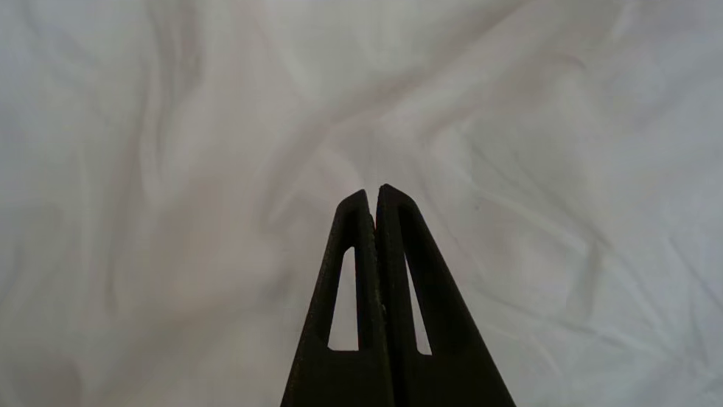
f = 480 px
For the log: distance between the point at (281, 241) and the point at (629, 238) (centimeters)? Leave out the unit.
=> 12.2
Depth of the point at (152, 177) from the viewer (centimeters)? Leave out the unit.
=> 16.5
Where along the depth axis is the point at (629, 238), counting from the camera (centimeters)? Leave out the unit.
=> 17.1
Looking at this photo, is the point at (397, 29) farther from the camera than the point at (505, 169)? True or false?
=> true
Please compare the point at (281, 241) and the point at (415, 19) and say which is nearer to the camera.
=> point at (281, 241)
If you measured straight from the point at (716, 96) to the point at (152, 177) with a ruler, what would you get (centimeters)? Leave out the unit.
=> 21.3
